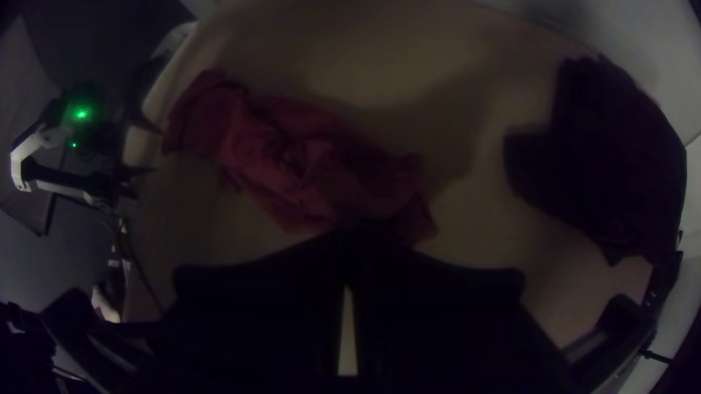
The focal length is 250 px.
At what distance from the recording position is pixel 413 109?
298 millimetres

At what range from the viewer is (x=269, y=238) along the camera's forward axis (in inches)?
11.95

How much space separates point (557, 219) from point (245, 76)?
538mm

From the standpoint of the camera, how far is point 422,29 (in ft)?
1.104

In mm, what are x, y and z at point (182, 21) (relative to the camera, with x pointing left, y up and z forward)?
(1162, 1008, 1220)

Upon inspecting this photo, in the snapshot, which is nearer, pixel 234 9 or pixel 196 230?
pixel 196 230

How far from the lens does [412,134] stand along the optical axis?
28.8 cm

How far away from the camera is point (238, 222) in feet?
1.071

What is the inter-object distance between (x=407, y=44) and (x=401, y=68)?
1.89 inches

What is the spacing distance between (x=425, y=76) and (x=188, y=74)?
1.951 ft

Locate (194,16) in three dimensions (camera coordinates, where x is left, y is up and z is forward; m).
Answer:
(1.096, 1.057, 1.263)

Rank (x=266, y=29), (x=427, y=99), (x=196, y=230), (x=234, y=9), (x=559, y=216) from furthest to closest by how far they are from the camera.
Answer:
1. (x=234, y=9)
2. (x=266, y=29)
3. (x=196, y=230)
4. (x=427, y=99)
5. (x=559, y=216)

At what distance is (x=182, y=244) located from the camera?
13.89 inches

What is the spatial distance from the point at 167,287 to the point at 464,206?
1.682 ft

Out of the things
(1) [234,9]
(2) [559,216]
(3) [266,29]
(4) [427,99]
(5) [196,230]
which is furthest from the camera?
(1) [234,9]

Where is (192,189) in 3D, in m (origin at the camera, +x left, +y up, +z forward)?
(0.282, -0.039, 0.382)

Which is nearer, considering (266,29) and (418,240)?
(418,240)

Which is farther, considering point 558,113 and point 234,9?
point 234,9

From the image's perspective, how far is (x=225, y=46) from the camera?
1.672ft

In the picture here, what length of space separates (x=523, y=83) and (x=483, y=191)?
162 mm

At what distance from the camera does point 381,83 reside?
32.5 centimetres

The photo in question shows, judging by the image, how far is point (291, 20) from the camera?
1.470 ft

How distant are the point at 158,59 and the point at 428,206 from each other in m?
1.102
